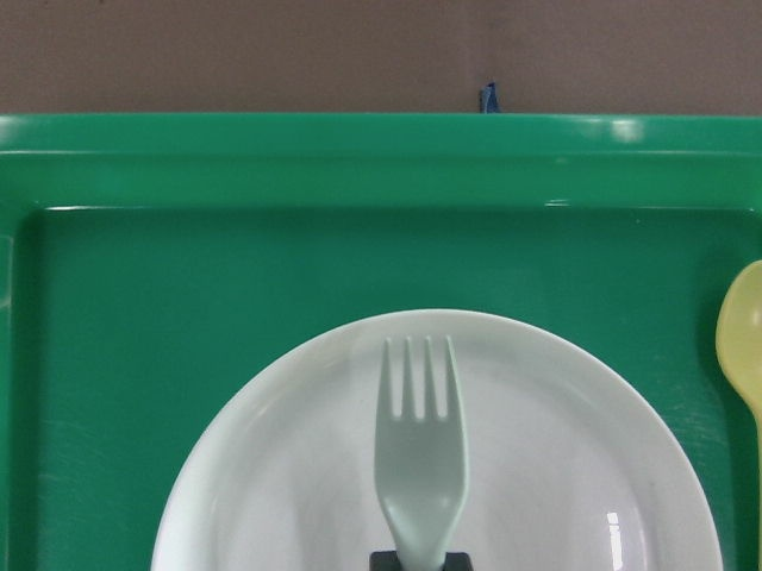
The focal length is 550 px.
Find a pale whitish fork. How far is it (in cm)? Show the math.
Pixel: (422, 452)
Opposite edges: (375, 453), (467, 453)
Apparent span = 467 − 375 = 92 px
True span ≈ 2.7 cm
Depth = focal length × true span / apparent span = 550 × 2.7 / 92 = 16.1 cm
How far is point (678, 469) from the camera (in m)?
0.193
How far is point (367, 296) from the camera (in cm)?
21.0
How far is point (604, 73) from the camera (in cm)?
22.4
